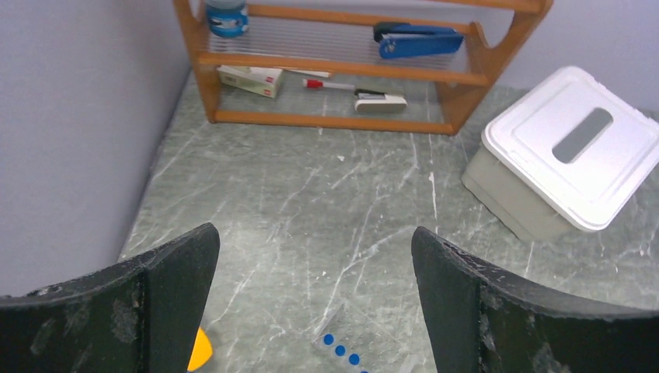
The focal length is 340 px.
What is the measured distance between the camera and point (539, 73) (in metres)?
0.759

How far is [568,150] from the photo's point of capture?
1.685ft

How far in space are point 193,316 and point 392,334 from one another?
1.468ft

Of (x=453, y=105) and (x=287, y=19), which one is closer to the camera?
(x=287, y=19)

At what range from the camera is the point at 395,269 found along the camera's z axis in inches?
21.78

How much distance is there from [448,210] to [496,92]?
0.358m

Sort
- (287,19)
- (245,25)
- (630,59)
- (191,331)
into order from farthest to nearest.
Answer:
(630,59) → (287,19) → (245,25) → (191,331)

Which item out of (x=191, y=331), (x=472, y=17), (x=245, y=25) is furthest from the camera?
(x=472, y=17)

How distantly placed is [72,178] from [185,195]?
180 millimetres

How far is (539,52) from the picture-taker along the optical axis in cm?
71.1

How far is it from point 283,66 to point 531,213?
0.454 meters

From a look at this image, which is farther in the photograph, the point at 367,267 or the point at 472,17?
the point at 472,17

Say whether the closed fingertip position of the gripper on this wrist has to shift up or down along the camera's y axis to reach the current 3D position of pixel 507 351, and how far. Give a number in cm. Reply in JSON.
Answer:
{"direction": "down", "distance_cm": 1.6}

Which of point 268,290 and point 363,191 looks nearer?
point 268,290

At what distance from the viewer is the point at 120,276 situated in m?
0.084

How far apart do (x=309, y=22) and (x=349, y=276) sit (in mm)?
441

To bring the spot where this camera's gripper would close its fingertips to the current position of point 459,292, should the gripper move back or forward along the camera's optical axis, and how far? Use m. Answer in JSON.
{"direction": "back", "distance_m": 0.056}

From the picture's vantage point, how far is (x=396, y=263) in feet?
1.832

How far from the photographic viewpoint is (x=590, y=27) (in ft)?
2.141

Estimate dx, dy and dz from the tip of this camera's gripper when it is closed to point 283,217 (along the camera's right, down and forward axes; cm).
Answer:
(-7.1, 3.1, 42.3)

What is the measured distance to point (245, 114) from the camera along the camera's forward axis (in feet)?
2.091

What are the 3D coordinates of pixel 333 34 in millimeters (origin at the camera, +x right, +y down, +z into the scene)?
(9, -270, 586)

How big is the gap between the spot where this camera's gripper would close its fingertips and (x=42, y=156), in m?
0.366

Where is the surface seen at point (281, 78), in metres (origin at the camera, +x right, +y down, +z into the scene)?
(-0.094, -0.220, 0.671)

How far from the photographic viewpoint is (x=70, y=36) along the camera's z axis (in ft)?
1.215

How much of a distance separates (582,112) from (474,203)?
0.751 ft

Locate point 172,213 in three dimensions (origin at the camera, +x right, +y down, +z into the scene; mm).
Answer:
(-257, 41, 552)
